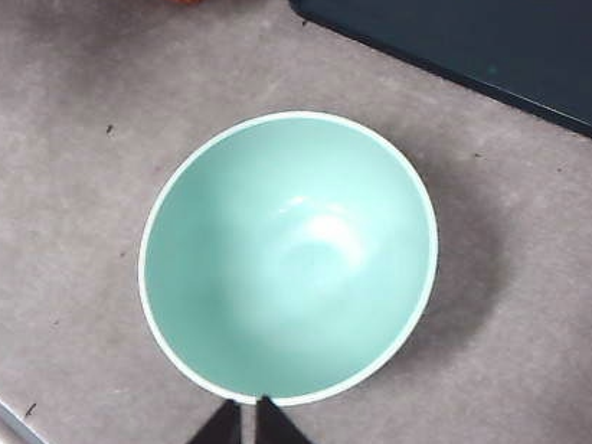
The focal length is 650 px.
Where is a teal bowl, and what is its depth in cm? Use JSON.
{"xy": [290, 258], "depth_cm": 30.2}
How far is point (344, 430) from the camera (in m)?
0.279
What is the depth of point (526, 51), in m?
0.298
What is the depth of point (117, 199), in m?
0.352
